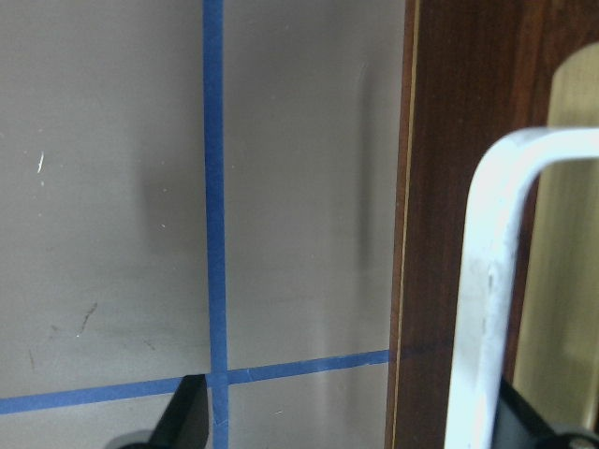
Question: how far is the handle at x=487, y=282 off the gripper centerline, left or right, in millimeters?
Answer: 44 millimeters to the right.

